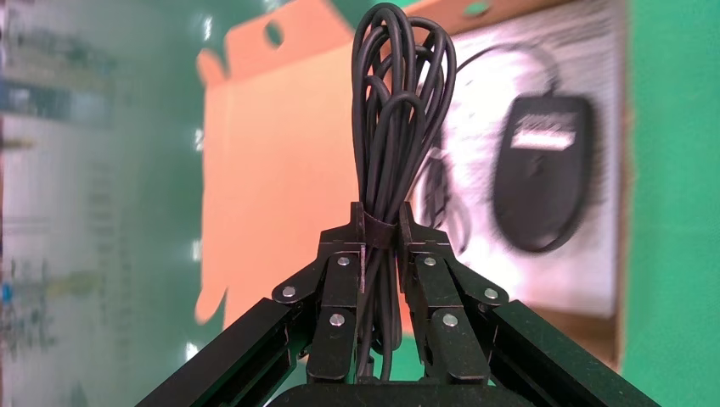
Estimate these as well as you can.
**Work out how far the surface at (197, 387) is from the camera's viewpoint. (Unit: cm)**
~8 cm

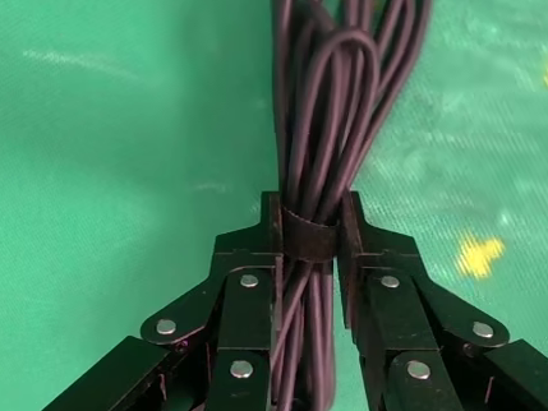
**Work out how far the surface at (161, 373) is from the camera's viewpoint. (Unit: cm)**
~10 cm

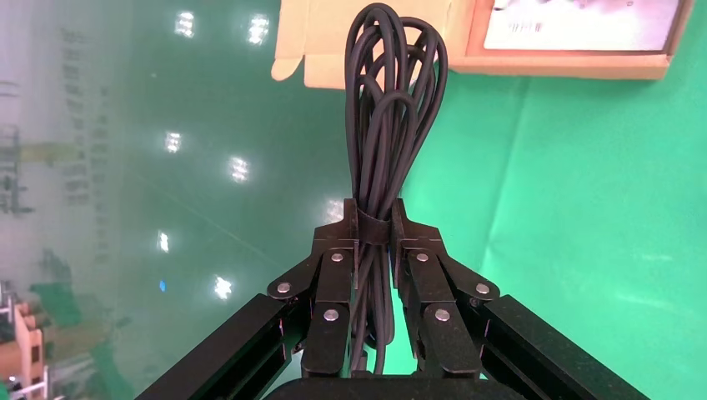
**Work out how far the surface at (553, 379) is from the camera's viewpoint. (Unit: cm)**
~8 cm

